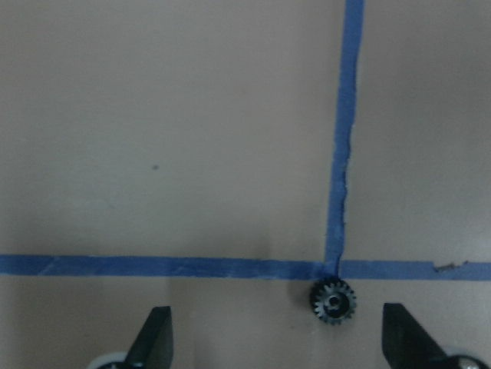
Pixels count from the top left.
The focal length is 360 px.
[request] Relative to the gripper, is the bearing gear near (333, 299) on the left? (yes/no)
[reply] no
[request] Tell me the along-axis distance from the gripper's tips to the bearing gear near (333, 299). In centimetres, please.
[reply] 1.9
